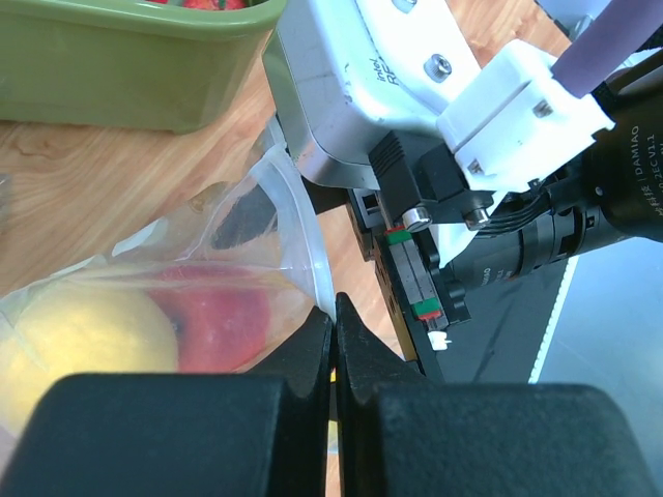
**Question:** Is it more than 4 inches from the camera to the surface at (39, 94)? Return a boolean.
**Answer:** true

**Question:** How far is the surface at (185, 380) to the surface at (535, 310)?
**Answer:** about 19.2 inches

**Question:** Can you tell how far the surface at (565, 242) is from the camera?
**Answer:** about 6.1 inches

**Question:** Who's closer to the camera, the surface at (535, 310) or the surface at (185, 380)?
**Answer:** the surface at (185, 380)

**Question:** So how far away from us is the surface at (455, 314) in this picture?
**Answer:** about 4.9 inches

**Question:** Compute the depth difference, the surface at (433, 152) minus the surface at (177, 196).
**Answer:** about -10.2 inches

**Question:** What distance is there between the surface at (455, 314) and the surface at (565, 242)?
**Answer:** about 2.6 inches

